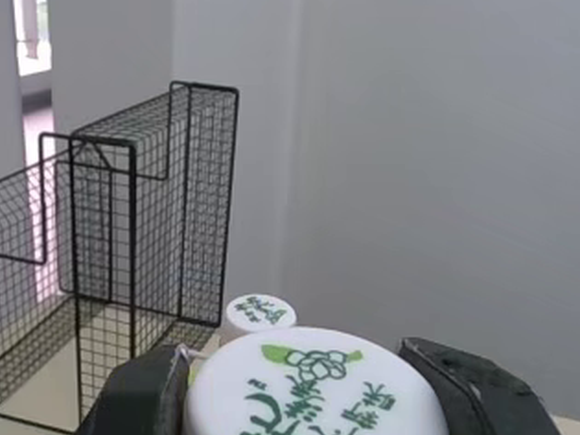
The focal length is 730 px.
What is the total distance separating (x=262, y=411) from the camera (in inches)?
3.11

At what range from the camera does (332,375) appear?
8.7 cm

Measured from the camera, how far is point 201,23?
986 mm

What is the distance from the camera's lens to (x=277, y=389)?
0.272 ft

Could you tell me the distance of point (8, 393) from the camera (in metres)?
0.705

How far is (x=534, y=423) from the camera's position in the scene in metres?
0.072

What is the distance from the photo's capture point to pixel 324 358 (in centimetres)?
9.0

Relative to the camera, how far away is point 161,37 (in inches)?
36.82
